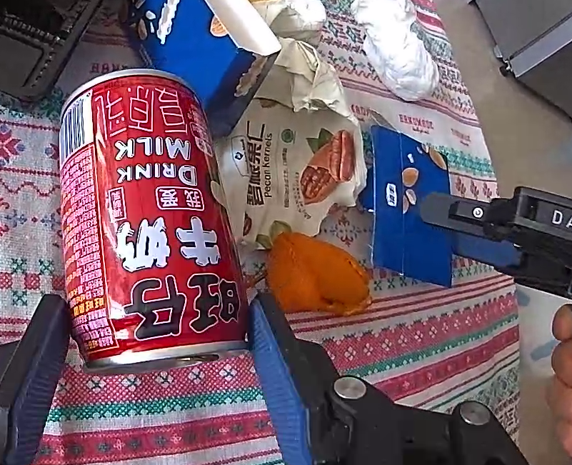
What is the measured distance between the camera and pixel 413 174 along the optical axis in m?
0.291

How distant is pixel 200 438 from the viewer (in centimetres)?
18.5

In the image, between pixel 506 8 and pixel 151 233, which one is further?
pixel 506 8

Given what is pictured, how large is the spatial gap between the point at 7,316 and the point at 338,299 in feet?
0.508

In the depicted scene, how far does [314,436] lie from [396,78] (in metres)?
0.301

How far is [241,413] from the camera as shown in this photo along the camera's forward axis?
0.657 ft

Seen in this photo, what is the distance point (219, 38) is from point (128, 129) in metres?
0.081

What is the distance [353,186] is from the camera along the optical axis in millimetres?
244

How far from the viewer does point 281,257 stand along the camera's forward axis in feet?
0.722

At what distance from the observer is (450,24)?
1.252m

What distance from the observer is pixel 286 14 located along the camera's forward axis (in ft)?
0.747

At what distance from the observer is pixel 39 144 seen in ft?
0.574

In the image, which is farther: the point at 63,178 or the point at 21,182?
the point at 21,182

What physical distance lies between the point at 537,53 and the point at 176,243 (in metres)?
1.665

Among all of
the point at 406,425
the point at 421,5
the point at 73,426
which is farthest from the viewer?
the point at 421,5

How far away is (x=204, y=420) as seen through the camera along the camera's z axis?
0.189 metres

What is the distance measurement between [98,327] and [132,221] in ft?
0.081

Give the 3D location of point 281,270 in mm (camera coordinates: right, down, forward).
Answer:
(-2, 18, 219)

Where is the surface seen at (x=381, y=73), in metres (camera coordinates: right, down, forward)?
(0.076, -0.115, 0.328)

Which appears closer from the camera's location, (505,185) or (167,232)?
(167,232)

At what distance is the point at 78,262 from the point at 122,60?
14.7cm

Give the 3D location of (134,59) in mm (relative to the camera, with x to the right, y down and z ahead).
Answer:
(-73, -87, 212)

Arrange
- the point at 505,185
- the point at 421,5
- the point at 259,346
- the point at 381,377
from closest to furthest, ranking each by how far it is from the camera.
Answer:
the point at 259,346
the point at 381,377
the point at 421,5
the point at 505,185
